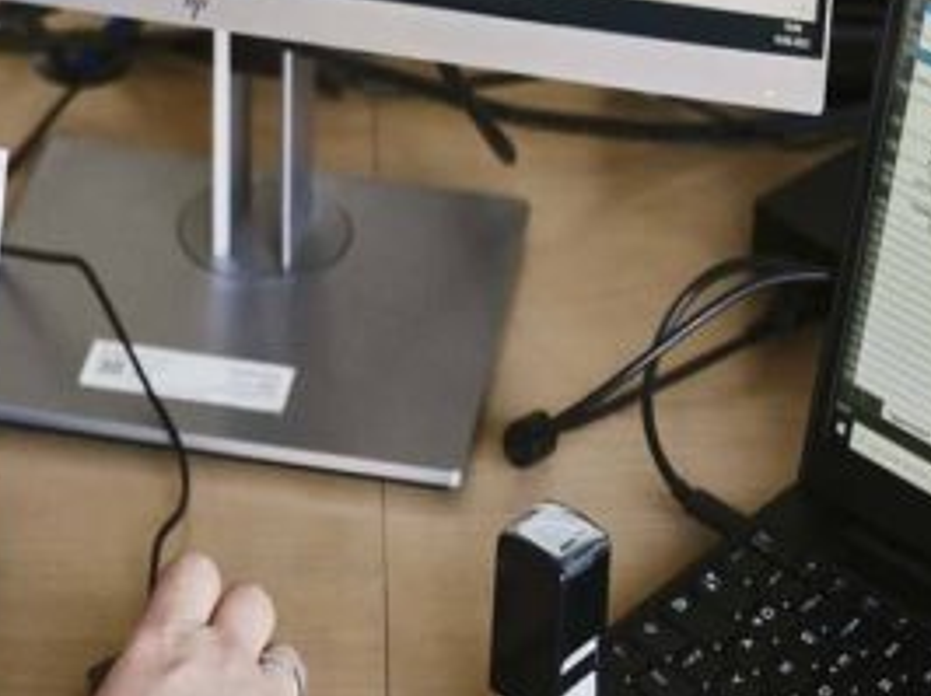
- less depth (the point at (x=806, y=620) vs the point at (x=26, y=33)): The point at (x=806, y=620).
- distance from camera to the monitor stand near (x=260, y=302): 2.19 metres.
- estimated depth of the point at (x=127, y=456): 2.10 metres.
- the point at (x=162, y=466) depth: 2.09 metres.
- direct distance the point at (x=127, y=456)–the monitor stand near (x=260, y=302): 0.12 metres.
